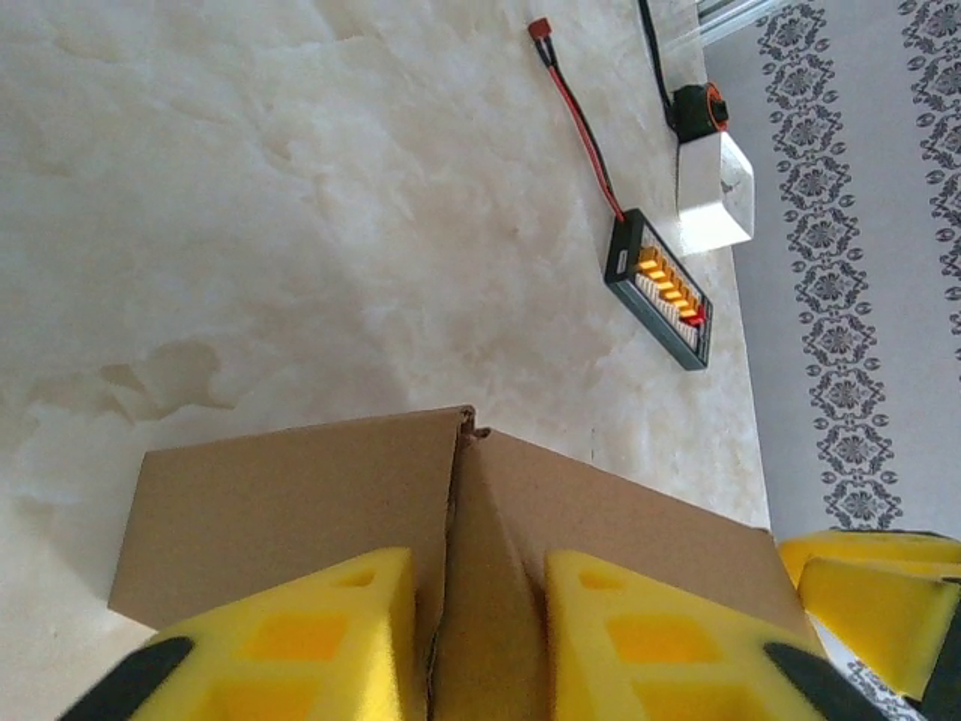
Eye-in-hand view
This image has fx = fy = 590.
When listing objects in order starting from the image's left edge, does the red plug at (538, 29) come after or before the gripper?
after
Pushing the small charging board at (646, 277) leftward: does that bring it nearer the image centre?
yes
